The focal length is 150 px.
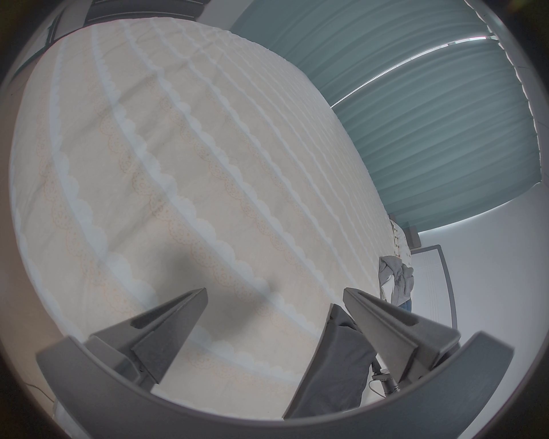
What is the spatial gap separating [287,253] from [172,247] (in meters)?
0.139

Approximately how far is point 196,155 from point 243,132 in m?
0.095

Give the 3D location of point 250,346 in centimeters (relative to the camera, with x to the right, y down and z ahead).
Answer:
(-2.5, 13.5, 12.6)

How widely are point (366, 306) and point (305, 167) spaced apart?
0.283 m

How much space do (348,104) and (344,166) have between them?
110.3cm

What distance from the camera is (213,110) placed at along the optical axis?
0.179 m

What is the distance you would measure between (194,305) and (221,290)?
54mm

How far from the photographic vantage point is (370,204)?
694mm

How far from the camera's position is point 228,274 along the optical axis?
5.45 inches

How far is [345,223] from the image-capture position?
1.195ft

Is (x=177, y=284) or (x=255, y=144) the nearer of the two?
(x=177, y=284)

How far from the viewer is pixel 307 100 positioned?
1.747 feet

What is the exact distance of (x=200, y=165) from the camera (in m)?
0.149

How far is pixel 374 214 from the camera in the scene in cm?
69.1

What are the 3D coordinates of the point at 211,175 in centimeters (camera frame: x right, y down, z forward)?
(-7.0, -4.9, 15.6)

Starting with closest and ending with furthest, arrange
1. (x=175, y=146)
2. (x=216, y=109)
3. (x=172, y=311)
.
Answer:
1. (x=172, y=311)
2. (x=175, y=146)
3. (x=216, y=109)

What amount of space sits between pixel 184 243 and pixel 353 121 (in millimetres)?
1635

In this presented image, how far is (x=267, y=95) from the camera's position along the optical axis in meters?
0.298

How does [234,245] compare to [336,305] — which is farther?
[336,305]

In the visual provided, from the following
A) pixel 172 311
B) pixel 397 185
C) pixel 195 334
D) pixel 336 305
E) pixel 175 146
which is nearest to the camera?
pixel 172 311

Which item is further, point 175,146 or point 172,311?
point 175,146

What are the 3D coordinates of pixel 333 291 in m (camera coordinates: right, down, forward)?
(0.113, 0.135, 0.251)

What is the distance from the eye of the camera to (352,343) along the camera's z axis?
21.9 centimetres
